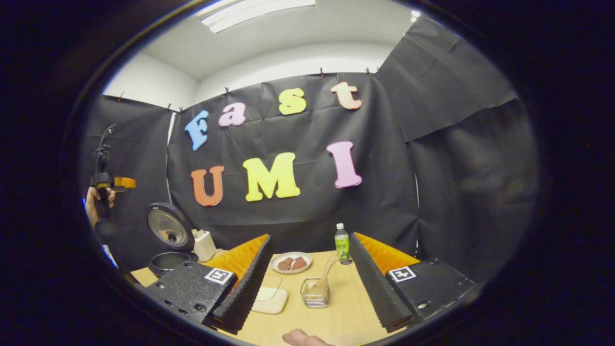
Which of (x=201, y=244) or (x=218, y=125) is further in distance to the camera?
(x=218, y=125)

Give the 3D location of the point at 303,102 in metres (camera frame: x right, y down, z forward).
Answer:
(-0.030, -0.577, 0.979)

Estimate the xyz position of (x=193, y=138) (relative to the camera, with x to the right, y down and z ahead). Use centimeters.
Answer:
(-93.7, -34.1, 98.8)

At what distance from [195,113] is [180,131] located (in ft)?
0.750

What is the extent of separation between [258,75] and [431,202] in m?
2.204

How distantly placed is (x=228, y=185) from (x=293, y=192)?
447 mm

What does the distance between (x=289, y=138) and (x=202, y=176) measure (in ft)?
2.330

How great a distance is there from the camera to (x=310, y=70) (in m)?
1.035

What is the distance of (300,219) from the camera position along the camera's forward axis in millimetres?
893

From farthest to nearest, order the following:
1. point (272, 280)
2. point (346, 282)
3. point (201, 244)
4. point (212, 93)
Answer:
point (212, 93) > point (201, 244) > point (272, 280) > point (346, 282)

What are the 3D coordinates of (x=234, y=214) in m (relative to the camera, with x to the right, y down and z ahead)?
(-0.486, 0.291, 0.921)

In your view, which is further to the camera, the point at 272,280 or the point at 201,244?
the point at 201,244

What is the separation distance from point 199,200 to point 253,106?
0.877 meters

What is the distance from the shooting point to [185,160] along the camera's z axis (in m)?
0.968

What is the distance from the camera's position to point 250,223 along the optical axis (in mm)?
907

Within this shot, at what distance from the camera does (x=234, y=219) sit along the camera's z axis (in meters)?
0.915

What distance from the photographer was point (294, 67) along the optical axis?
56.09 inches

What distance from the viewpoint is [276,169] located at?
0.957 m

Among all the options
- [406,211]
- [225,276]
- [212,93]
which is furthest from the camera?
[212,93]

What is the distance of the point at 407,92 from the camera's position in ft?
2.299

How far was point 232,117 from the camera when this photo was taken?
1000 mm

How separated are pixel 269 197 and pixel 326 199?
34.3cm

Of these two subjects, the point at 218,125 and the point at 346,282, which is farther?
the point at 218,125
